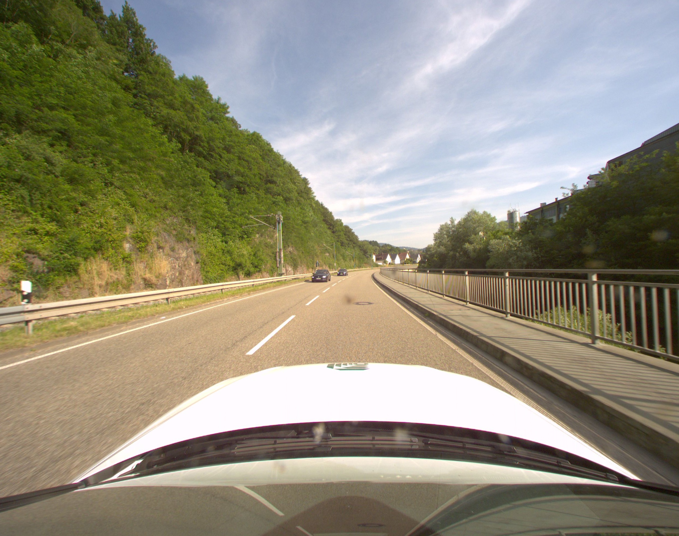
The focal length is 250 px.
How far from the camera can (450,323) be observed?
626 centimetres

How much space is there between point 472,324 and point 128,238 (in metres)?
22.0

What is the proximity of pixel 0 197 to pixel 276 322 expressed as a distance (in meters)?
16.5

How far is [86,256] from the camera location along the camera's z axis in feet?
48.3

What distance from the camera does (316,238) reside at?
3017 inches

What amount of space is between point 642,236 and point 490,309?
2760cm

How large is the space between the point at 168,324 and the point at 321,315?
4335 millimetres

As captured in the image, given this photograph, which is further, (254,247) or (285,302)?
(254,247)

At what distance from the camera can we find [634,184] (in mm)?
26702

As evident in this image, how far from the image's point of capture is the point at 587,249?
25.9 m

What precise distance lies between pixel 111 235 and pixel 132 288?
364 centimetres

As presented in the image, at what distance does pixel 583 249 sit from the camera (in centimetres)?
2893

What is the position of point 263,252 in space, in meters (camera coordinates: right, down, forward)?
(-13.33, -2.26, 41.70)

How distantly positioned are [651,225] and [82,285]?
136ft

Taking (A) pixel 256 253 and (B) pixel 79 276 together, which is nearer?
(B) pixel 79 276

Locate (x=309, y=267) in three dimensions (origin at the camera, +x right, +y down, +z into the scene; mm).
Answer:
(-8672, 255, 63934)

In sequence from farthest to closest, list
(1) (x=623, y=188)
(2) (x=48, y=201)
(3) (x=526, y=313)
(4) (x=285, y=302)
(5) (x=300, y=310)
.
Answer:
(1) (x=623, y=188)
(2) (x=48, y=201)
(4) (x=285, y=302)
(5) (x=300, y=310)
(3) (x=526, y=313)

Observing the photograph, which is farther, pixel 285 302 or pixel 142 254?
pixel 142 254

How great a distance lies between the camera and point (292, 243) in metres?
55.5

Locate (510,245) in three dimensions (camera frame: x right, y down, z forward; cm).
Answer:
(2040, -250, 3108)

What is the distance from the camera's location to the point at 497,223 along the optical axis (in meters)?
51.4

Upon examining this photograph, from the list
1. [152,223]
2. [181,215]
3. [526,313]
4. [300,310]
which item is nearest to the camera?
[526,313]

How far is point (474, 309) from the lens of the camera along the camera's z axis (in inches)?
309
